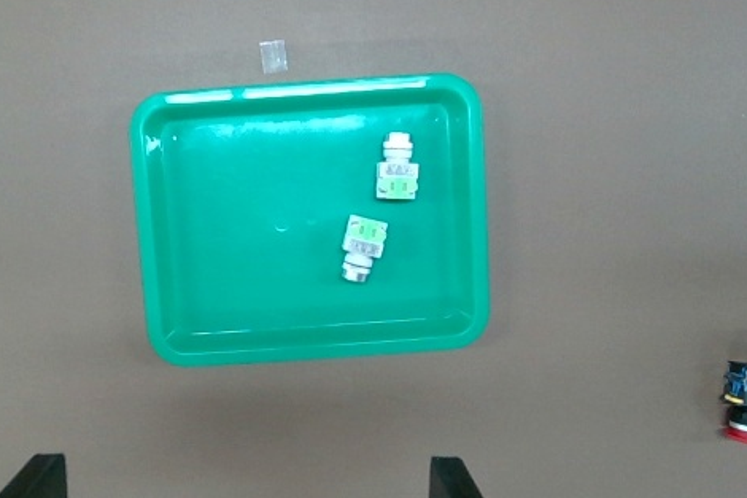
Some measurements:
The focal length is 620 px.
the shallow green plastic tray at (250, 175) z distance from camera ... 61.1 centimetres
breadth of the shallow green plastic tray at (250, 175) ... 33.2 centimetres
